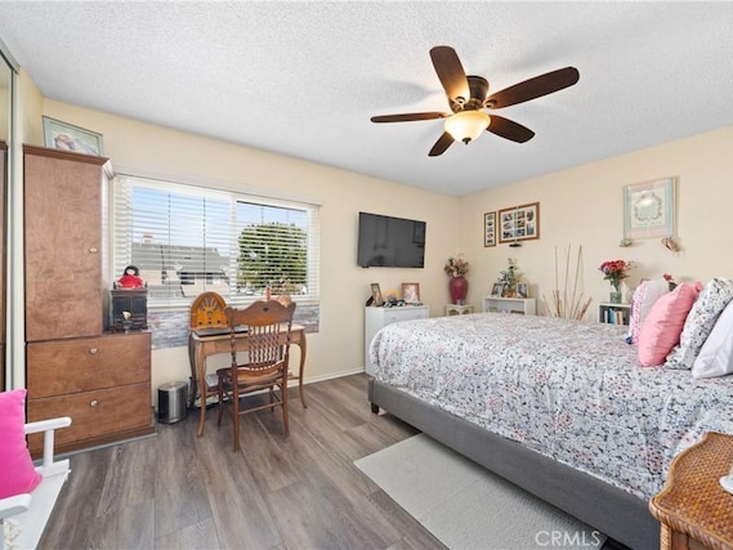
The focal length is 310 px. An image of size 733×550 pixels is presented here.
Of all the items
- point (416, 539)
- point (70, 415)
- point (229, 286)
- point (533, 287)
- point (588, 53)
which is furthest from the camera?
point (533, 287)

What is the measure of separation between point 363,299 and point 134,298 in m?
2.39

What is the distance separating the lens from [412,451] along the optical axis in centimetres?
214

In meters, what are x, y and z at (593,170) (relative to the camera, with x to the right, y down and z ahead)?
(2.58, -1.18, 3.42)

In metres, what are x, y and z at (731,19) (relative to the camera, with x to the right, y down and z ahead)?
(1.85, -1.29, 1.49)

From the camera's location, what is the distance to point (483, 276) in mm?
4662

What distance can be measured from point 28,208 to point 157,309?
1092 mm

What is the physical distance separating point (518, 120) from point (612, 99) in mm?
636

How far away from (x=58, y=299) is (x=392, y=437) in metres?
2.46

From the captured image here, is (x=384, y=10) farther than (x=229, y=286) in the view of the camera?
No

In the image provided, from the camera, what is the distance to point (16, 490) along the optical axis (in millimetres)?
1120

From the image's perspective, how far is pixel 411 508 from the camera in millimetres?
1627

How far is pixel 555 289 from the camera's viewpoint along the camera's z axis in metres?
3.77

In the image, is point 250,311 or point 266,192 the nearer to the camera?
point 250,311

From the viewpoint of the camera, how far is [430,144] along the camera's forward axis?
309cm

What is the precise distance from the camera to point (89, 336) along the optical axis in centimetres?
225

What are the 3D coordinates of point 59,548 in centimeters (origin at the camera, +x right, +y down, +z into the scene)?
(-132, 118, 143)

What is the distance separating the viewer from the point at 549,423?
1490mm

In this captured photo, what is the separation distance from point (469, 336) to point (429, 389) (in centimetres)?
46

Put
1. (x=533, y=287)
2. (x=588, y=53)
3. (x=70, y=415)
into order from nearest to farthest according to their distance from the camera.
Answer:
(x=588, y=53) < (x=70, y=415) < (x=533, y=287)

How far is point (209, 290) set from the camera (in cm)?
310

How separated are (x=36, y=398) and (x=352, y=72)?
2872 millimetres

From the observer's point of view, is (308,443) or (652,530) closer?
(652,530)
